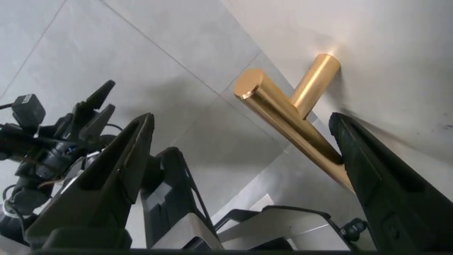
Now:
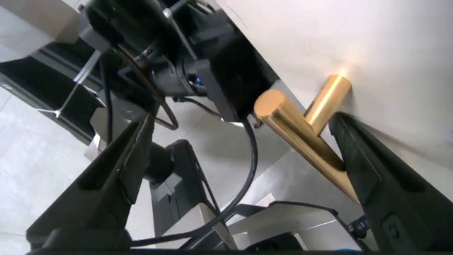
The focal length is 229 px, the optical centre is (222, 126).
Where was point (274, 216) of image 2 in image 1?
[267, 221]
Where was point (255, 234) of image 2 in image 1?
[248, 239]
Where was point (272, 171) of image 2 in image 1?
[266, 173]
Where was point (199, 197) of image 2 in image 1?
[189, 206]
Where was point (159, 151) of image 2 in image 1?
[149, 159]
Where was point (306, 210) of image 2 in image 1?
[299, 215]
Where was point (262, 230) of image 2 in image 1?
[255, 235]
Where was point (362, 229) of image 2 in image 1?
[355, 232]
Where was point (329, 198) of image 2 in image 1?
[323, 200]
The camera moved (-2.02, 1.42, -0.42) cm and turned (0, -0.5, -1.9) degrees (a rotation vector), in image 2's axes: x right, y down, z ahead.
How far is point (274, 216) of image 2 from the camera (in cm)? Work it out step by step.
Match in image 1: (267, 221)
Lens distortion: small
Without the rotation = (267, 221) rotated by (0, 0.5, 1.9) degrees = (266, 223)
Disparity in x = 266 - 274 = -8 px, too small to triangulate
Depth ~ 54.6 cm
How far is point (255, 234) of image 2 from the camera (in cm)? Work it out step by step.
Match in image 1: (248, 239)
Lens distortion: small
Without the rotation = (248, 239) rotated by (0, 0.5, 1.9) degrees = (246, 240)
Disparity in x = 246 - 255 = -9 px, too small to triangulate
Depth ~ 55.5 cm
